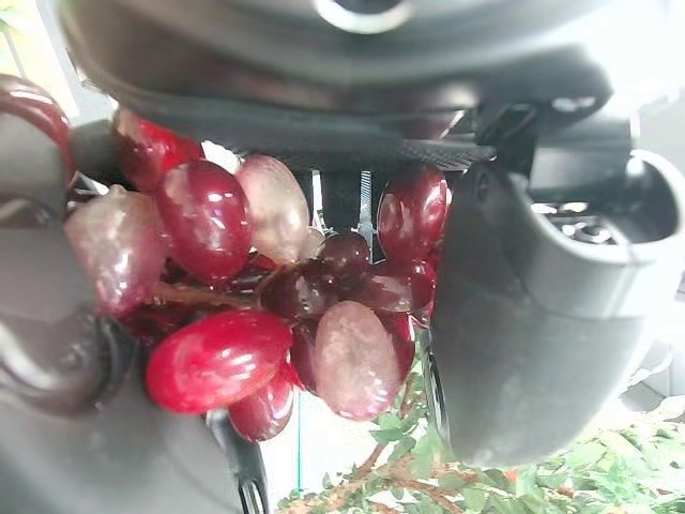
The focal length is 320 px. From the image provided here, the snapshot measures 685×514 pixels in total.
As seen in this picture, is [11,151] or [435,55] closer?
[435,55]

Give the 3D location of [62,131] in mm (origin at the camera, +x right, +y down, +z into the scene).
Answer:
(-78, -36, 84)

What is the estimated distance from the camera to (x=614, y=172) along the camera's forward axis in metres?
0.05

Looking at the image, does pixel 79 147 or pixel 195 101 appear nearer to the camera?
pixel 195 101

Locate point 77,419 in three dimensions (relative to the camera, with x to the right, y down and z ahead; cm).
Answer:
(-5.6, 3.0, 6.3)

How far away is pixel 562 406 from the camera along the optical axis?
0.06m

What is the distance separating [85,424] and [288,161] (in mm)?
73

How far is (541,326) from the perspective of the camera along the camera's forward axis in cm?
5.7

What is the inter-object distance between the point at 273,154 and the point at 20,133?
6.0cm

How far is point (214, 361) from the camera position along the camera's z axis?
7.0 centimetres

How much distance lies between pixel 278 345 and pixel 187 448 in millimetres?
37

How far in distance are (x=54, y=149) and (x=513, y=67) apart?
0.10 m

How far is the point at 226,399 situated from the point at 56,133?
0.08 m

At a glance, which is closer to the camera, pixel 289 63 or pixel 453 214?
pixel 289 63

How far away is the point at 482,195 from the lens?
0.06m

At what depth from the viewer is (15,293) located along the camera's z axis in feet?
0.20

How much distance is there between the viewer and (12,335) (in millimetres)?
57

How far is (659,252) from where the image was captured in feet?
0.17

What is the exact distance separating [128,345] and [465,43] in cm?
8.8

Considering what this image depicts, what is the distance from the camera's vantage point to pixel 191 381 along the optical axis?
68 millimetres

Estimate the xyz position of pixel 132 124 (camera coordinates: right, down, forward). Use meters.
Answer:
(-0.058, -0.037, 0.083)
